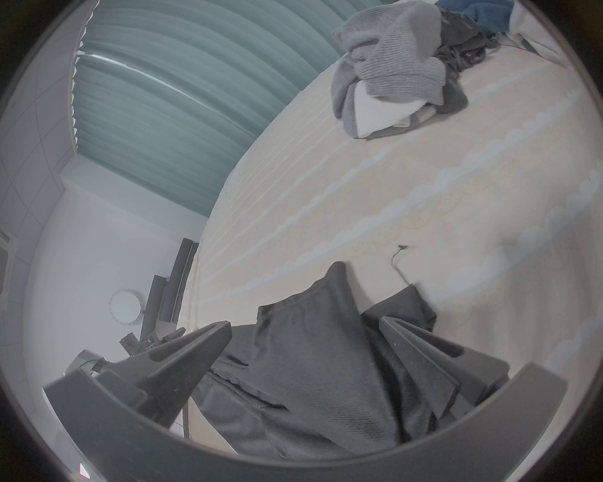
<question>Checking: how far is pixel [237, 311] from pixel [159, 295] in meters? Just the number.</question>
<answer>2.225</answer>
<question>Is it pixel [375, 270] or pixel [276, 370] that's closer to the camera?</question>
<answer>pixel [375, 270]</answer>
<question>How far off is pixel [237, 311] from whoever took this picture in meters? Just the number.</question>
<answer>0.276</answer>
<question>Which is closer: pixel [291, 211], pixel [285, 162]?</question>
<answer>pixel [291, 211]</answer>
